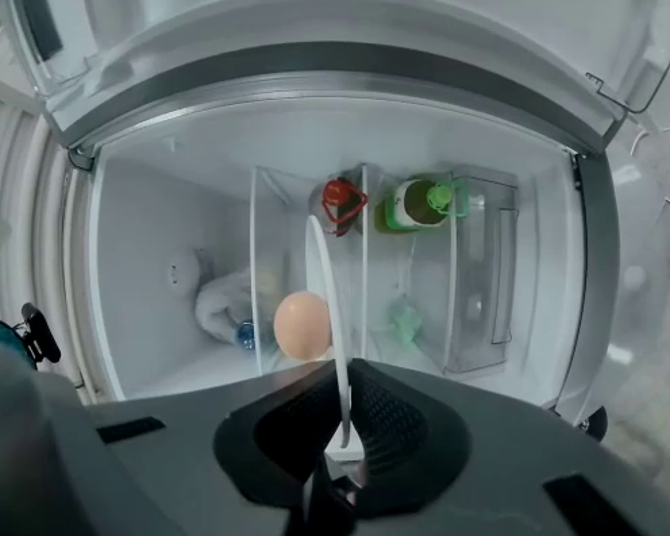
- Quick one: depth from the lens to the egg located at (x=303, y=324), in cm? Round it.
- 13 cm
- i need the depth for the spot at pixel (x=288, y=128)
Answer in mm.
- 228 mm
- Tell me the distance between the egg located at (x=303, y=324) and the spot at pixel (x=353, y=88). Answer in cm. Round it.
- 21 cm
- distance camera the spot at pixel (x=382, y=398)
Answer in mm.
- 76 mm
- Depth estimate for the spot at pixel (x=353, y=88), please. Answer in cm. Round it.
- 15 cm
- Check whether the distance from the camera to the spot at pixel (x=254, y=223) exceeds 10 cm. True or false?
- true
